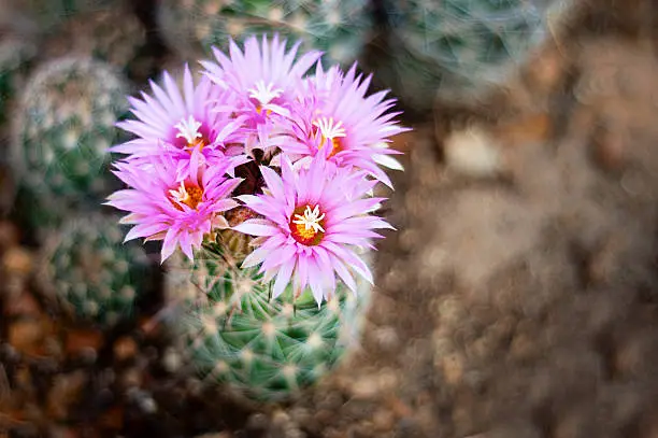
- I'd like to know the width of the pink cactus flower at pixel (312,227). [m] Tell me briefly.
- I'd put it at 0.037 m.
- Please tell me the depth of the barrel cactus at pixel (261,210) as seen from the camera. [m] Tell me briefly.
- It's 0.246 m away.
